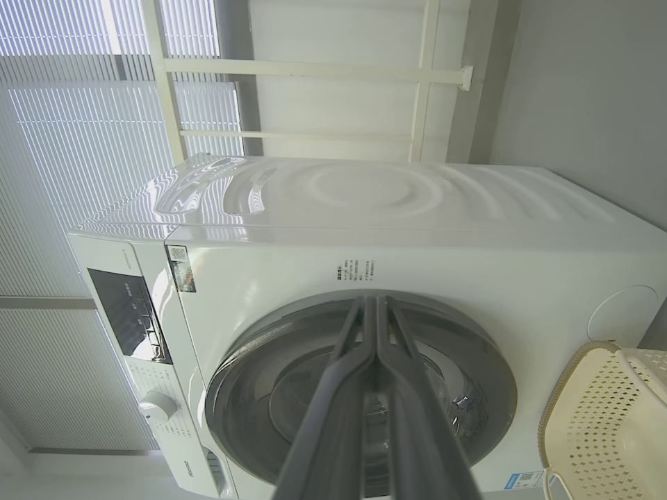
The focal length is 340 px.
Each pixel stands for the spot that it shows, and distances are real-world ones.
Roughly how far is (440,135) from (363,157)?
0.902ft

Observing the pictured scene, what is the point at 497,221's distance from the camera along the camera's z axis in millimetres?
457

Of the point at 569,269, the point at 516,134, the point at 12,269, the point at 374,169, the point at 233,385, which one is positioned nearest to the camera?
the point at 569,269

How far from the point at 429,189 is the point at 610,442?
51.7cm

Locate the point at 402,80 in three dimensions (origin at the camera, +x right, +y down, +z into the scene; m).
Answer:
(0.211, -0.520, 1.018)

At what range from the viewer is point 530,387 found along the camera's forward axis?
0.505m

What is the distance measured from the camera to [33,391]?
1990mm

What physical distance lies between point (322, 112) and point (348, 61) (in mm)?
175

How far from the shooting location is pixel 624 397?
469 mm

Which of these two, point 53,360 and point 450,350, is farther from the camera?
point 53,360

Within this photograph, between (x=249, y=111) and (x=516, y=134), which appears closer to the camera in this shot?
(x=516, y=134)

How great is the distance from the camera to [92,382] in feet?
6.333

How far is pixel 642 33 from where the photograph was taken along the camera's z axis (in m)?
0.484

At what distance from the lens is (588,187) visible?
0.614 m

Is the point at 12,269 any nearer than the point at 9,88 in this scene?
No

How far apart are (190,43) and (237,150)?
34.6 cm

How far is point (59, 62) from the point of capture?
1.186 metres

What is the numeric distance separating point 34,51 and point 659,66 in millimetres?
1713

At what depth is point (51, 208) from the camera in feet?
4.744

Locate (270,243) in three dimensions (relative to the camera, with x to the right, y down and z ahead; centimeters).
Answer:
(-7.3, -0.7, 40.6)

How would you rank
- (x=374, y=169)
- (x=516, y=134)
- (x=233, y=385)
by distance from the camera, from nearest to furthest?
(x=233, y=385) → (x=374, y=169) → (x=516, y=134)

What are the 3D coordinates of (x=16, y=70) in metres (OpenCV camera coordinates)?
(-1.095, -0.621, 1.202)

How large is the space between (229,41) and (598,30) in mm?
961
